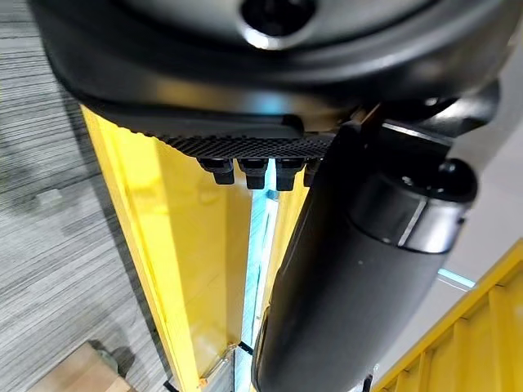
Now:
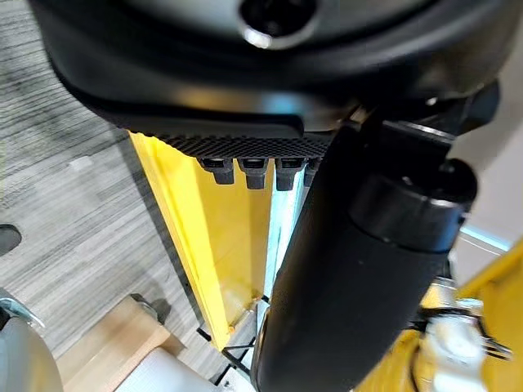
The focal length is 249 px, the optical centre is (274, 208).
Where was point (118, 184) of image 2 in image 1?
[86, 219]
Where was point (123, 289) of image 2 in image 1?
[80, 335]
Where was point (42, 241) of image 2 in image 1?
out of view
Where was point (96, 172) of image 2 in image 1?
[64, 206]
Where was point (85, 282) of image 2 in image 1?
[37, 325]
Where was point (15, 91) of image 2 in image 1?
out of view
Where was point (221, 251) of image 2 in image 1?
[192, 290]
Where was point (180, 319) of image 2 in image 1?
[144, 372]
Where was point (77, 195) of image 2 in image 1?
[39, 229]
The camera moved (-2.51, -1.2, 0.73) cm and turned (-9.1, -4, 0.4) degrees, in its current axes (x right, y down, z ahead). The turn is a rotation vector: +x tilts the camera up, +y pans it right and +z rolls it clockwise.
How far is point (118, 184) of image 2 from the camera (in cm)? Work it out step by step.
In image 1: (86, 219)
Lens distortion: small
With the camera's turn undone = (86, 219) rotated by (9.1, 4, -0.4) degrees = (111, 181)
Shift in x = 111 - 118 = -7 px, too small to triangulate
Depth by eye: about 68.8 cm
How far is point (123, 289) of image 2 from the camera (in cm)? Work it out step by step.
In image 1: (80, 335)
Lens distortion: small
With the camera's turn undone = (80, 335) rotated by (9.1, 4, -0.4) degrees = (118, 285)
Shift in x = 118 - 123 = -5 px, too small to triangulate
Depth by eye: about 86.2 cm
